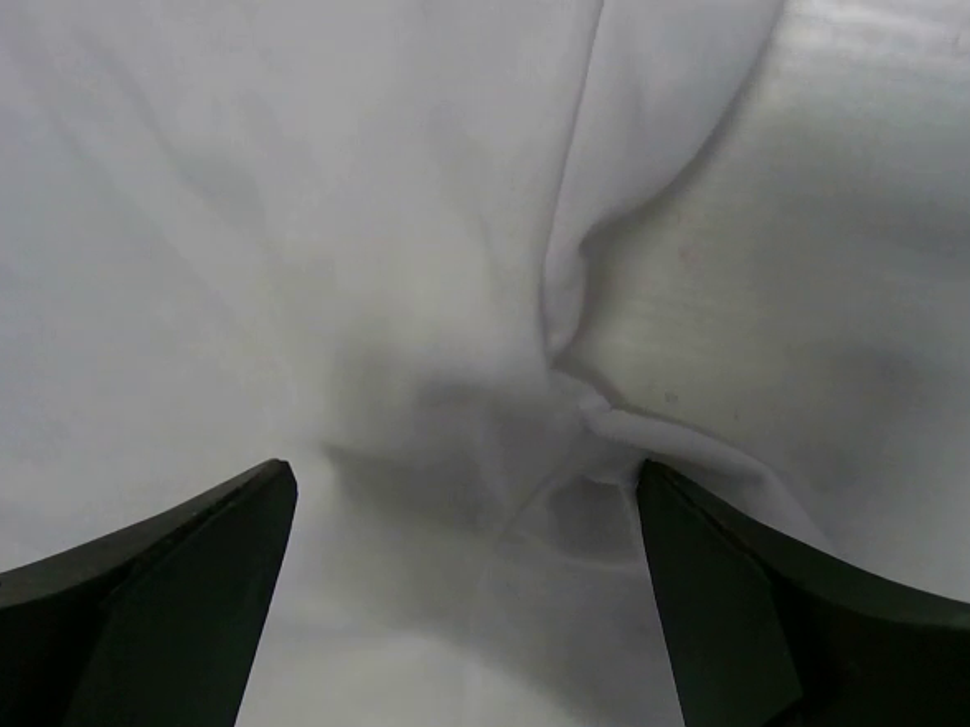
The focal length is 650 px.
How far must the fingertips go to be at the white cloth seen at x=286, y=229? 7.5 centimetres
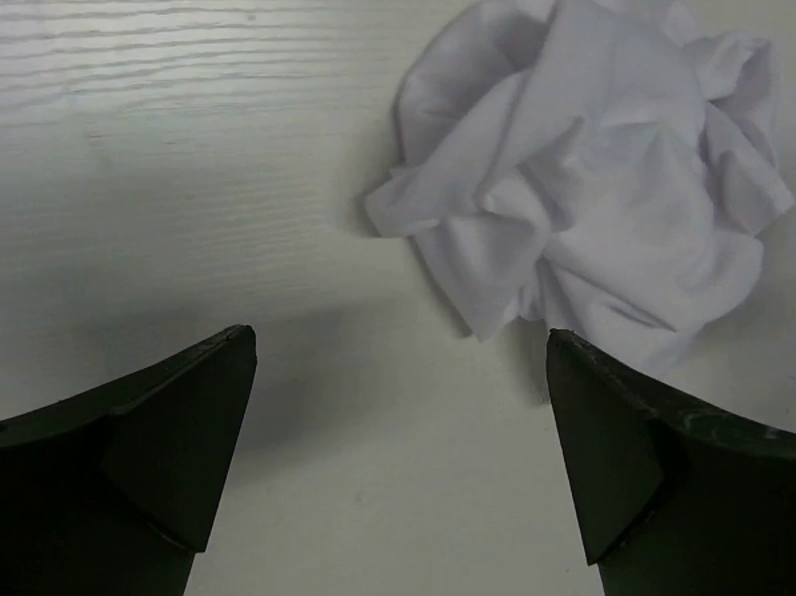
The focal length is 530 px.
How far must the fingertips go to be at the white cloth seen at x=588, y=186? 8.7 centimetres
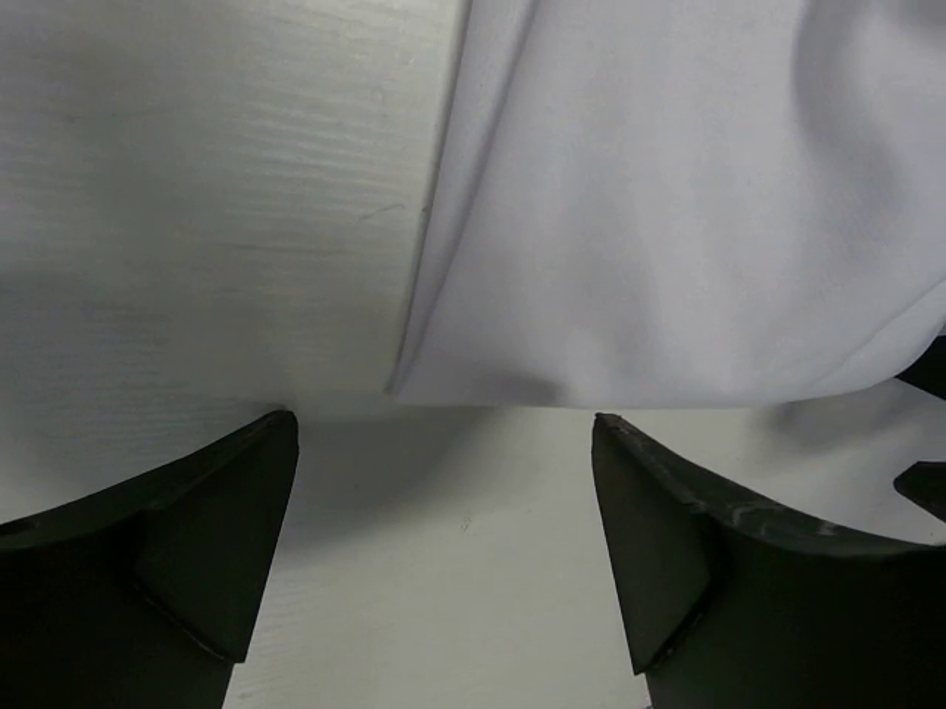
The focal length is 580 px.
How far must the fingertips go to be at the white cloth seen at x=691, y=198? 9.8 centimetres
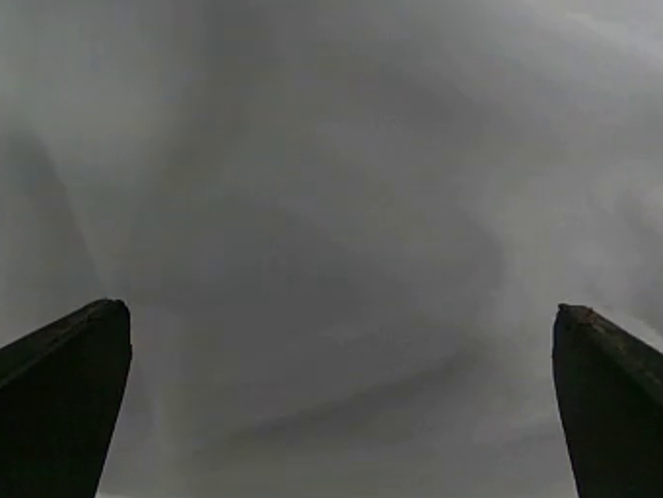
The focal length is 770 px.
How far must the fingertips go to be at the white cloth seen at x=350, y=67? 5.5 centimetres
